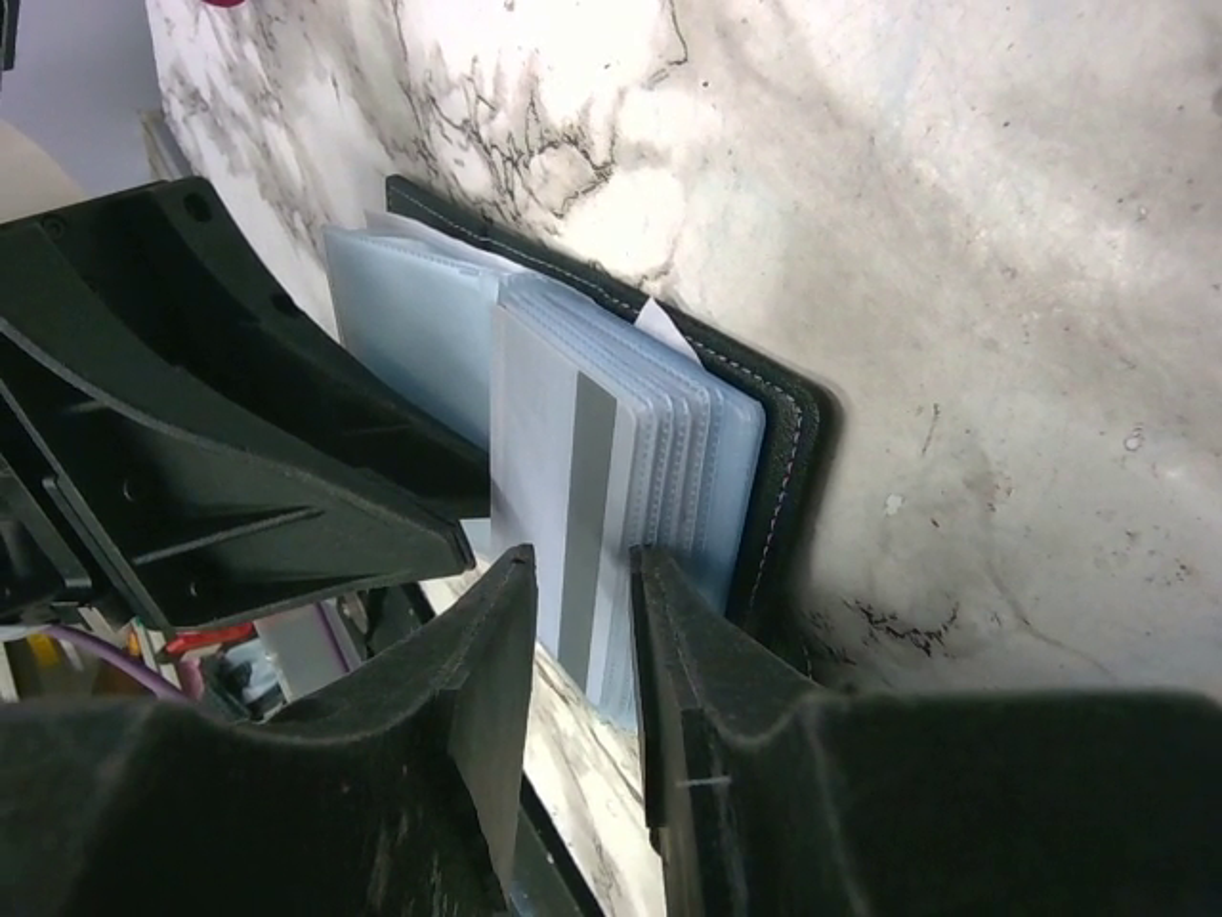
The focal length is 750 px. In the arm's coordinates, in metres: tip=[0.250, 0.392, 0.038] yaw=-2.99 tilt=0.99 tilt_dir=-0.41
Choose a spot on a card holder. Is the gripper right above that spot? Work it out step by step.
Card holder: pixel (799, 409)
Spot straight below the gripper: (607, 554)
Error right in the picture ≈ 0.034 m
Error up in the picture ≈ 0.036 m
Picture right, in the arm's axes = (cos(yaw), sin(yaw)) = (cos(-2.99), sin(-2.99)) = (-0.989, -0.151)
Picture up, in the arm's axes = (-sin(yaw), cos(yaw)) = (0.151, -0.989)
Move = error right × picture right + error up × picture up = 0.034 × (-0.989, -0.151) + 0.036 × (0.151, -0.989) = (-0.028, -0.041) m
New position = tip + move = (0.250, 0.392) + (-0.028, -0.041) = (0.222, 0.351) m
Distance to move = √((-0.028)² + (-0.041)²) = 0.050 m
Lined up (within 0.02 m)? 0.050 ≥ 0.02, so no
